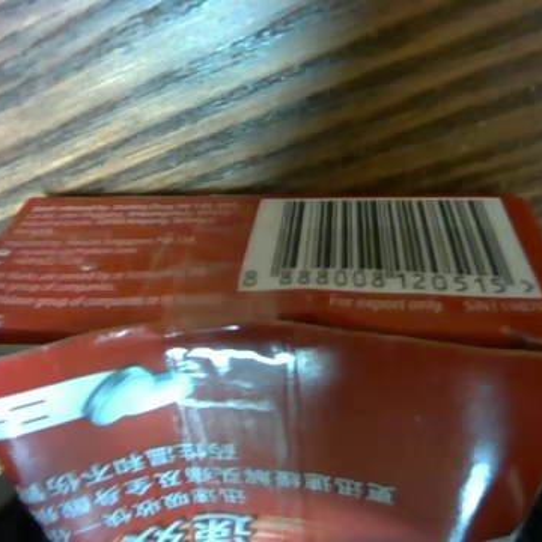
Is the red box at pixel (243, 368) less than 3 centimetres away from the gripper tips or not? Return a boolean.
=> false
